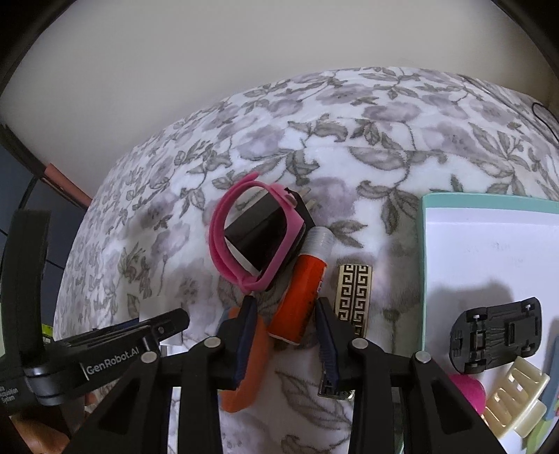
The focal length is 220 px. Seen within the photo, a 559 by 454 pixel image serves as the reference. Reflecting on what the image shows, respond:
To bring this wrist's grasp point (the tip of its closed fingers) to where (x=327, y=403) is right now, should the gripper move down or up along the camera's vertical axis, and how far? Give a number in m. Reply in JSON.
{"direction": "down", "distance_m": 0.062}

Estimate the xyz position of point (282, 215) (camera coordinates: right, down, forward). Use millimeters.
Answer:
(0, -18, 131)

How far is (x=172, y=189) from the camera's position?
258 mm

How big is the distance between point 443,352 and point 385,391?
0.081 metres

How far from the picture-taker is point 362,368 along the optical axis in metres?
0.062

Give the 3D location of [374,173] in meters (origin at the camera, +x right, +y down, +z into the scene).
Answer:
(0.074, -0.059, 0.158)

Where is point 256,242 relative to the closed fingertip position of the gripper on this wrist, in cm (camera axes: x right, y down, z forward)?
(-1.7, -3.8, 0.1)

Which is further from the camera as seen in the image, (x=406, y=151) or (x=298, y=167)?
(x=298, y=167)

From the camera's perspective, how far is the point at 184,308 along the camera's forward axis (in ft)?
0.574

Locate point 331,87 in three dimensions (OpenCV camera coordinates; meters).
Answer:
(0.069, -0.226, 0.241)

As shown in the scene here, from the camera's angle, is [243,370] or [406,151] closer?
[243,370]

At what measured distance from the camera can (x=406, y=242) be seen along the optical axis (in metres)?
0.129

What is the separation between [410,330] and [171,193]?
29.7 centimetres

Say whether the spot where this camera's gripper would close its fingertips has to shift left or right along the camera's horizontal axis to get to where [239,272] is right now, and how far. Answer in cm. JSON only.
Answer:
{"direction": "left", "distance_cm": 2.8}

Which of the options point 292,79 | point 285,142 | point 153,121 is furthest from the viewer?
point 153,121

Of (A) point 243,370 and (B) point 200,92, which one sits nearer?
(A) point 243,370

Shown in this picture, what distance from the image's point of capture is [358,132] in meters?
0.183

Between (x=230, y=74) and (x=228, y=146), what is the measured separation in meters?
0.228

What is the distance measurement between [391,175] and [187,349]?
22.2 cm

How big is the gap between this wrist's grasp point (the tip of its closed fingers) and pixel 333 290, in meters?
0.033

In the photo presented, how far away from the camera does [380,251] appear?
0.134m

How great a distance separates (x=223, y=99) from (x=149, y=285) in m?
0.384

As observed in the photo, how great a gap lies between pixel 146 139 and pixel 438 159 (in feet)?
2.289

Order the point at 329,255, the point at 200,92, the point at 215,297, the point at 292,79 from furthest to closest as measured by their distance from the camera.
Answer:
the point at 200,92 → the point at 292,79 → the point at 215,297 → the point at 329,255

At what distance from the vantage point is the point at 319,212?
16.4cm

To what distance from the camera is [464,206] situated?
0.101 meters

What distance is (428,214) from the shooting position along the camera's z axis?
0.118 meters
